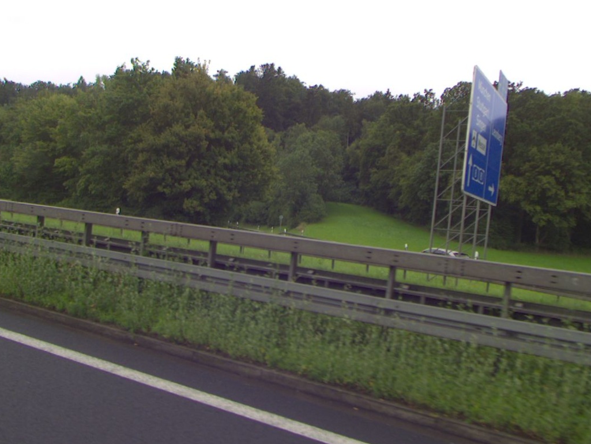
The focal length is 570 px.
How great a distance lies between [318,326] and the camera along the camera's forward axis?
7.47 m

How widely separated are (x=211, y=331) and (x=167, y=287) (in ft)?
3.95

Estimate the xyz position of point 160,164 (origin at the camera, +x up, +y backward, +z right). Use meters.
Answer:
(3.46, -34.98, -8.41)

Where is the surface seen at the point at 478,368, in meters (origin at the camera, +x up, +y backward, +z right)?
(-1.37, -5.60, 1.76)

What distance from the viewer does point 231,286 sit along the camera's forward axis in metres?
7.34

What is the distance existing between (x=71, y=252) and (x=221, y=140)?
30.9 metres

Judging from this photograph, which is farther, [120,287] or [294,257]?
[120,287]

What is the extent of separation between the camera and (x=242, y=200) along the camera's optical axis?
3813 centimetres

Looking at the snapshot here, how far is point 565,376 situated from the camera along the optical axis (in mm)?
5766

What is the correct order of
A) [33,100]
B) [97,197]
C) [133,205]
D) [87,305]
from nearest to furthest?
1. [87,305]
2. [133,205]
3. [97,197]
4. [33,100]

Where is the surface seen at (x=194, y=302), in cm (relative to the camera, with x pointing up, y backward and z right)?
(-108, -777, -141)

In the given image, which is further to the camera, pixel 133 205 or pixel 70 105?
pixel 70 105

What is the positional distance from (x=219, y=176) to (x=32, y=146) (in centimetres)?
3037

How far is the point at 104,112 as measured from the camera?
4360 centimetres

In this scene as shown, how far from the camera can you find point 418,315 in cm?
647

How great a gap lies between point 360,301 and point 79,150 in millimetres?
47431

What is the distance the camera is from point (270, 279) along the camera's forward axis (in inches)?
301

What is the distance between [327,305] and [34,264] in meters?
5.20

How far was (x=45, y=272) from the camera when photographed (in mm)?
8727

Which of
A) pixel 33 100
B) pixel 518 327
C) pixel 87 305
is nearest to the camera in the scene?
pixel 518 327

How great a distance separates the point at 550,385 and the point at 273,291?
3.29 meters

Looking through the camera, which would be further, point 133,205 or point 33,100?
point 33,100

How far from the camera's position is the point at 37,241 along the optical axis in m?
9.39
